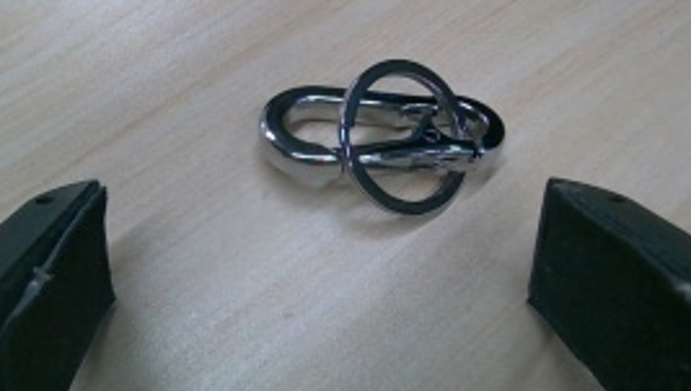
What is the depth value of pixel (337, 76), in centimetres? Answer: 12.9 centimetres.
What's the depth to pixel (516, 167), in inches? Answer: 4.8 inches.
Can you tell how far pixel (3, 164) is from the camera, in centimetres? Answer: 10.8 centimetres.
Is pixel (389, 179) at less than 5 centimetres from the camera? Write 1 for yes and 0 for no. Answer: 0
